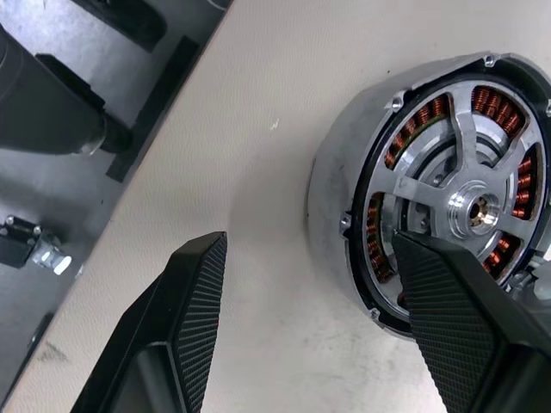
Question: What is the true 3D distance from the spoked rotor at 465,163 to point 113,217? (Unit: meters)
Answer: 0.114 meters

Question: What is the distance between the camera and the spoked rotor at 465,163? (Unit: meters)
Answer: 0.107 meters

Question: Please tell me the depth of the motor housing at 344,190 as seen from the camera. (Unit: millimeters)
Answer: 105 millimeters

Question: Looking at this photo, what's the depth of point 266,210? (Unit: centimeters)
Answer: 12.4 centimeters

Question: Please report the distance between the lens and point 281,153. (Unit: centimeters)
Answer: 12.4 centimeters

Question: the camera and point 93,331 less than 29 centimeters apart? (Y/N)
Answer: Y

